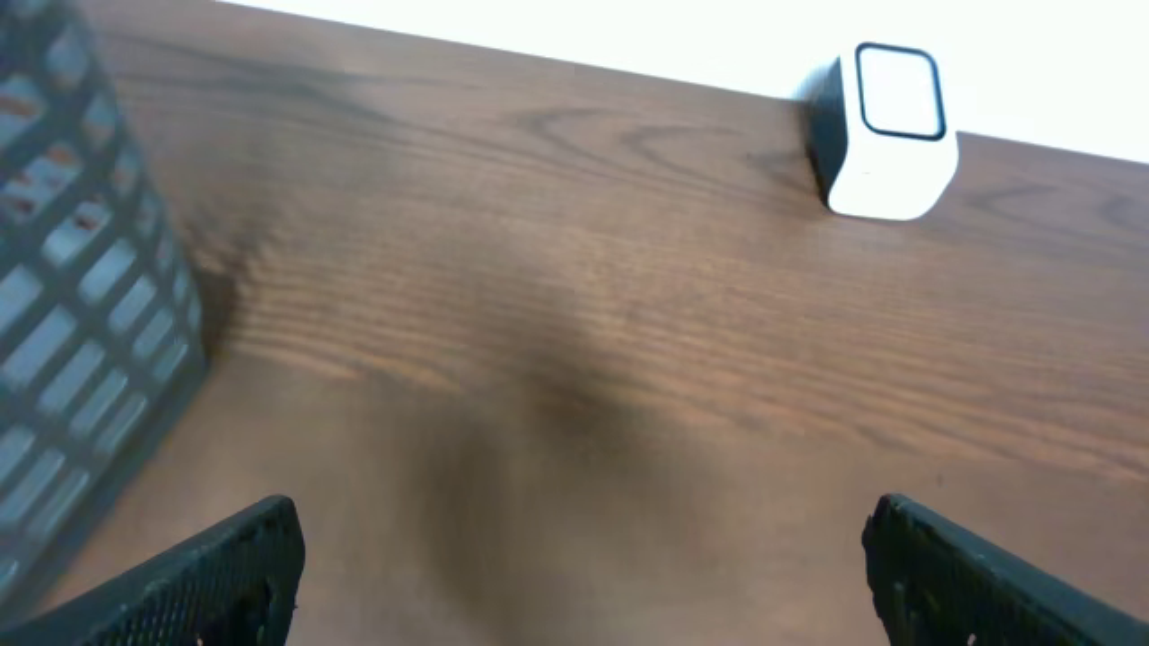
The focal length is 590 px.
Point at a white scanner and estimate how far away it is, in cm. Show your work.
Position in the image: (884, 130)
Edge pixels: (883, 45), (883, 218)
Apparent size = 218 - 45 = 173 px
Real size ≈ 12.8 cm
Distance = focal length · real size / apparent size = 590 · 12.8 / 173 = 43.7 cm
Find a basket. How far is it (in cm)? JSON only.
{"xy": [72, 341], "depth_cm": 20.9}
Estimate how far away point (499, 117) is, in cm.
47.0
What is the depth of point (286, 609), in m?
0.095
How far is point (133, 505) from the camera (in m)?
0.280
